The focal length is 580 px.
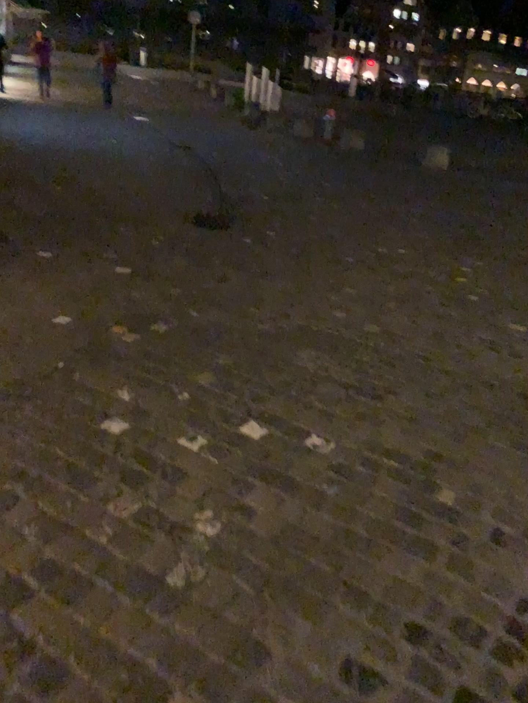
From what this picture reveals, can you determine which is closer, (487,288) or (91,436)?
(91,436)

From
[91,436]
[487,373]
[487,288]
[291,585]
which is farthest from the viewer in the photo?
[487,288]

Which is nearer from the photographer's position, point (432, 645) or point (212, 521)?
point (432, 645)

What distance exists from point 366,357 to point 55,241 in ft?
9.09

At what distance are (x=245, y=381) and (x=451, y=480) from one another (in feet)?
3.31

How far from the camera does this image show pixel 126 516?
1788mm

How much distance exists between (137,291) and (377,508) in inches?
91.4

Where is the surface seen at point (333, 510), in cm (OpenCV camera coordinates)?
(23, 55, 193)

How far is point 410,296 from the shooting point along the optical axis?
13.9 ft

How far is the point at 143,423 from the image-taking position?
2.28 metres

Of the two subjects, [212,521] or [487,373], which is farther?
[487,373]

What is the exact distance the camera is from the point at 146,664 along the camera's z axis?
133 centimetres

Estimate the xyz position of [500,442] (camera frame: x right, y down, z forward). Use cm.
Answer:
(101, 42, 248)

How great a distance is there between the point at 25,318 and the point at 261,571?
84.1 inches

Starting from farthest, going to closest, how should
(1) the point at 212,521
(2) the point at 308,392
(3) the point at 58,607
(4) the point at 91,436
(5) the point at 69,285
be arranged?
(5) the point at 69,285, (2) the point at 308,392, (4) the point at 91,436, (1) the point at 212,521, (3) the point at 58,607

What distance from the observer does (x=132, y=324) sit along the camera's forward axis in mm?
3229

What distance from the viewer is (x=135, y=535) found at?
5.64ft

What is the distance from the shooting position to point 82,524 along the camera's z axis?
1.73 meters

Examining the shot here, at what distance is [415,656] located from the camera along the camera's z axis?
144cm

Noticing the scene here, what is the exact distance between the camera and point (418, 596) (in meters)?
1.63

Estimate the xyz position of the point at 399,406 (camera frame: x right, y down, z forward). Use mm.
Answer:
(621, 287, 2666)

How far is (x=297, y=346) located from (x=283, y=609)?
1.79 metres

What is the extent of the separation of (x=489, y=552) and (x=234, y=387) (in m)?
1.26
